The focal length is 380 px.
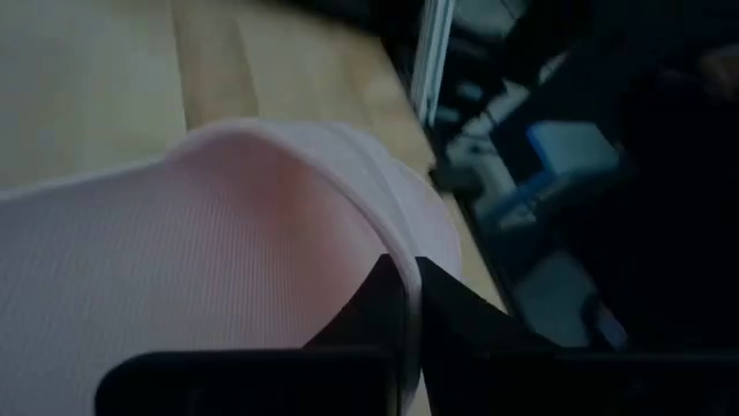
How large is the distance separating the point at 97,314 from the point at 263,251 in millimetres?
63

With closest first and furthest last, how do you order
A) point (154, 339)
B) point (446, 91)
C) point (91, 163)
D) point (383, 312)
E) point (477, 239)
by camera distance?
point (383, 312) < point (154, 339) < point (91, 163) < point (477, 239) < point (446, 91)

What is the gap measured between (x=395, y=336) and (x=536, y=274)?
727 mm

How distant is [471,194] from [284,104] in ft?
0.554

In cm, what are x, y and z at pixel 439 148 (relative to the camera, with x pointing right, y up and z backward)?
(6.2, 5.8, -34.7)

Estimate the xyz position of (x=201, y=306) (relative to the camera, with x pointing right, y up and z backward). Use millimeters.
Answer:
(-65, -36, -142)

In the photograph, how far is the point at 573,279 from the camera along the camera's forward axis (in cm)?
70.3

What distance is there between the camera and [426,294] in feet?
0.269

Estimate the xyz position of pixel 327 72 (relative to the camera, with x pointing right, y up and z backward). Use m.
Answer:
(-0.040, 0.124, -0.332)

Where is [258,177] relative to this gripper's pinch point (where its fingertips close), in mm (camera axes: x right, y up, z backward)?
(-55, 33, -38)

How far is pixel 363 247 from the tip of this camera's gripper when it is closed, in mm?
36

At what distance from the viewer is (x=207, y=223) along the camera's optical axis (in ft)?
0.494

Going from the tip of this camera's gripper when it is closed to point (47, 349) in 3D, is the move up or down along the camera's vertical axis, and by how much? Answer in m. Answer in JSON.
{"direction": "down", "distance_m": 0.029}

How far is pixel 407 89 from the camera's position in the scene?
365 mm

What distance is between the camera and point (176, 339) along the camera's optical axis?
13.8cm

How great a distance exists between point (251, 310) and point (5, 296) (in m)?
0.085

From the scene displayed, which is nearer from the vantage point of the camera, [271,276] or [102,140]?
[271,276]

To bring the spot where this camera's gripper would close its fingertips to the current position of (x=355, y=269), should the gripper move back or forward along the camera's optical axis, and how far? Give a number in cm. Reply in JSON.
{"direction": "forward", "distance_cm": 3.3}

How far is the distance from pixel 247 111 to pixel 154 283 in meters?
0.145

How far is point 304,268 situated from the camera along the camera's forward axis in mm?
146

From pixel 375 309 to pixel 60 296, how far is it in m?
0.132

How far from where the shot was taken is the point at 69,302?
5.34 inches

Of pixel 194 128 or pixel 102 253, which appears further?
pixel 194 128

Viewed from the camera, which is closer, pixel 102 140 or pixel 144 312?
pixel 144 312

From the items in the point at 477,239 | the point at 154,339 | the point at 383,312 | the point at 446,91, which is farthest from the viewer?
the point at 446,91

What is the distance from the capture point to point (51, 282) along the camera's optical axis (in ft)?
0.449

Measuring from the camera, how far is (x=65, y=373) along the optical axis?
0.419 ft
